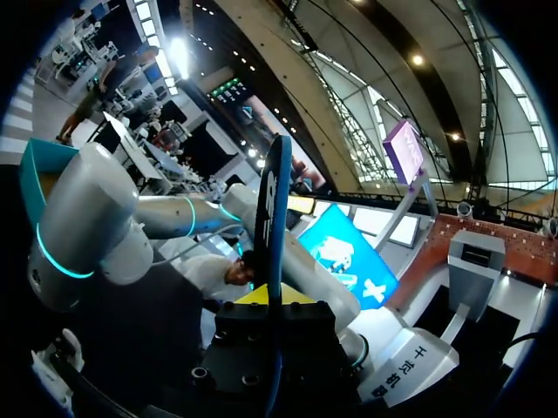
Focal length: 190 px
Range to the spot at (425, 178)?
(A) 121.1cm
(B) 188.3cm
(B)
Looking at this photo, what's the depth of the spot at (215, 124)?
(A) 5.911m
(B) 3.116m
(A)
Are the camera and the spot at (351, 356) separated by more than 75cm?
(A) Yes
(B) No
(B)
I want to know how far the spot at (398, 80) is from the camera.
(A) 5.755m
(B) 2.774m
(B)
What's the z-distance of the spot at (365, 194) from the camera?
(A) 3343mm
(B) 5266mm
(B)
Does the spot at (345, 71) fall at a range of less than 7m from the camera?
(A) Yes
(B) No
(A)
